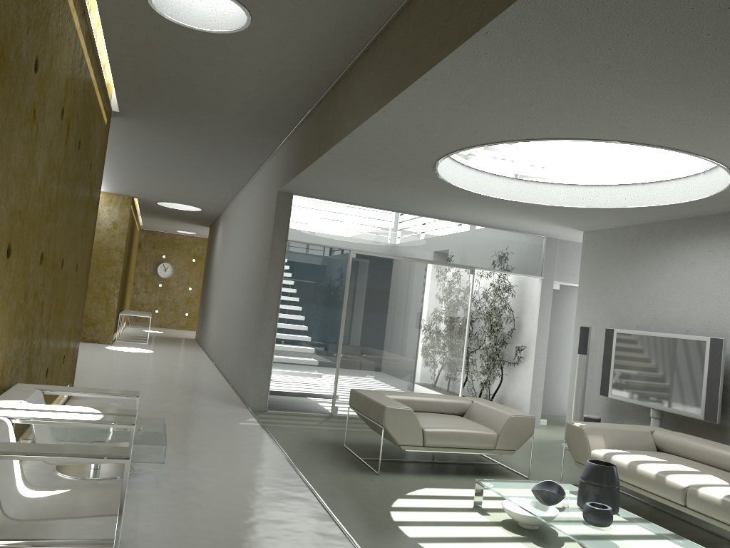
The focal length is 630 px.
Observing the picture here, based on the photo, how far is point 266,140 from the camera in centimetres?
783

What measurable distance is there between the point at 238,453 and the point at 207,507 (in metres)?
1.49

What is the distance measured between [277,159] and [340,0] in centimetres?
423

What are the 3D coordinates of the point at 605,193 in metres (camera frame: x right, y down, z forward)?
(2.51, -0.84, 6.58)

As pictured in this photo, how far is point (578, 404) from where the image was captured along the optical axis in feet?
24.7

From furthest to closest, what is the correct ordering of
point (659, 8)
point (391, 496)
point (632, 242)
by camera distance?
point (632, 242)
point (391, 496)
point (659, 8)

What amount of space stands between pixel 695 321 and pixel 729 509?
276 cm

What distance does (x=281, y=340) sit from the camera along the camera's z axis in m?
7.81

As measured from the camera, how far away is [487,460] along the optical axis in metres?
6.34

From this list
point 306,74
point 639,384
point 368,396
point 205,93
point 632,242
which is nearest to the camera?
point 306,74

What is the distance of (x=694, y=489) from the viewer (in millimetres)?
4311

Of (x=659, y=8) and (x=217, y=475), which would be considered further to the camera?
(x=217, y=475)

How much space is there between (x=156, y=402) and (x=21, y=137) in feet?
15.9

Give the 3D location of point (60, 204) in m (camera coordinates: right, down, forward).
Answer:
(-2.28, -0.52, 4.72)

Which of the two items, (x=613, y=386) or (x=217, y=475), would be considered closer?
(x=217, y=475)

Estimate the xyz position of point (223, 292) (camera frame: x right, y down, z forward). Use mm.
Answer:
(-2801, 360, 12513)

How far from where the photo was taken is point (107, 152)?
31.5ft

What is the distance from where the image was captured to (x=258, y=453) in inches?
219

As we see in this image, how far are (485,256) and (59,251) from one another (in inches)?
218

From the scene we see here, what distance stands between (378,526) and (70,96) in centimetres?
365

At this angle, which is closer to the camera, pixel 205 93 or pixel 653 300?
pixel 205 93

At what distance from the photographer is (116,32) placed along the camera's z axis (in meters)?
4.98

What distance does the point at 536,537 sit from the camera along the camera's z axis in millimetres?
4138
